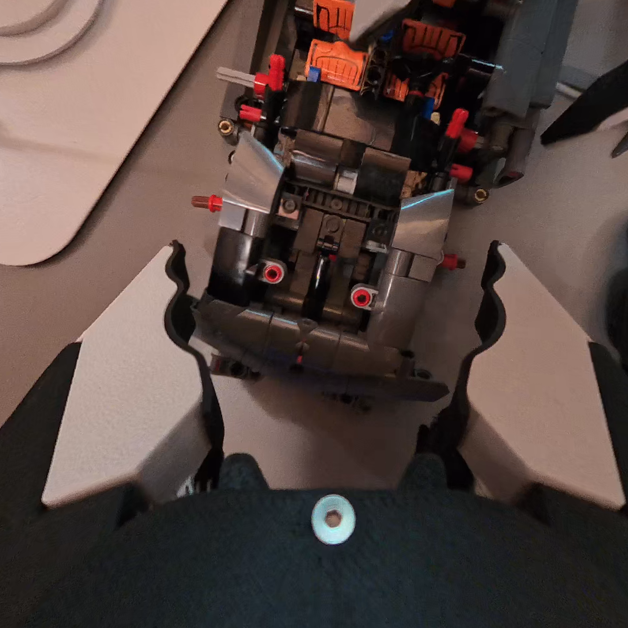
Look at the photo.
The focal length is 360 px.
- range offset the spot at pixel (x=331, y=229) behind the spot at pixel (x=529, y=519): 0.073 metres
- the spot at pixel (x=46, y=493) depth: 0.063 metres
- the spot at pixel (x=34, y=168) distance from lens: 0.160 metres
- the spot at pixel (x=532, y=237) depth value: 0.154 metres
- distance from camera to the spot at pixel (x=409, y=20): 0.112 metres
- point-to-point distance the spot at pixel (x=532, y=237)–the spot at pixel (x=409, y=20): 0.105 metres
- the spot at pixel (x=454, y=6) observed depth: 0.110 metres
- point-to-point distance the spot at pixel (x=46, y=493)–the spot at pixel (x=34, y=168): 0.158 metres
